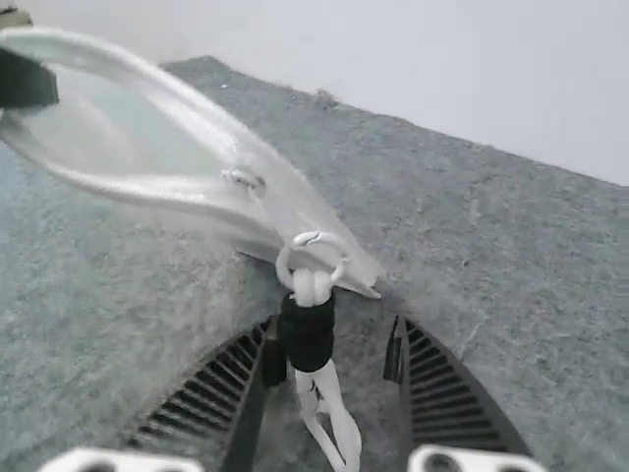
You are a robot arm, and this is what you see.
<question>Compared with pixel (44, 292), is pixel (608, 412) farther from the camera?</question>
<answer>no</answer>
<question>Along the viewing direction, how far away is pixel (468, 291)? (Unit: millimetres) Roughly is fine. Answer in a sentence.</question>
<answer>It's 279 millimeters away.</answer>
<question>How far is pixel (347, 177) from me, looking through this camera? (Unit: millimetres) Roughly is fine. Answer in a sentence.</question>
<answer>It's 371 millimeters away.</answer>
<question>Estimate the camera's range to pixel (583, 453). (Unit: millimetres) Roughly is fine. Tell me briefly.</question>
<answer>Close to 209 millimeters.</answer>
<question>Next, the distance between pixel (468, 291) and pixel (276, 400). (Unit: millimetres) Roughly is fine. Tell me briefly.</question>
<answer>About 135 millimeters.</answer>
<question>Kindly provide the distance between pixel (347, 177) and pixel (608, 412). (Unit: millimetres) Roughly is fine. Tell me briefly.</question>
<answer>Straight line: 237 millimeters.</answer>
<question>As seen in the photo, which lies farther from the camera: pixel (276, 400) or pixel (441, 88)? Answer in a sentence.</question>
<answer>That's pixel (441, 88).</answer>
